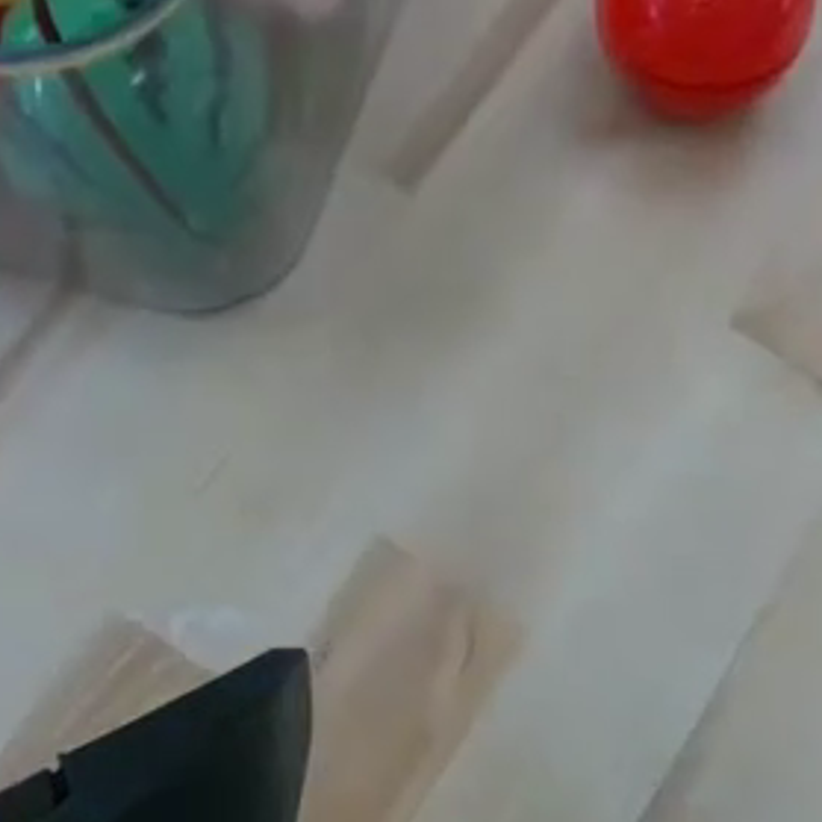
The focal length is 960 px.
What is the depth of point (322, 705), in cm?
22.1
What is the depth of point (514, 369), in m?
0.240
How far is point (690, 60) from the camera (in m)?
0.228
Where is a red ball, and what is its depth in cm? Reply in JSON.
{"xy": [702, 42], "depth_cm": 22.5}
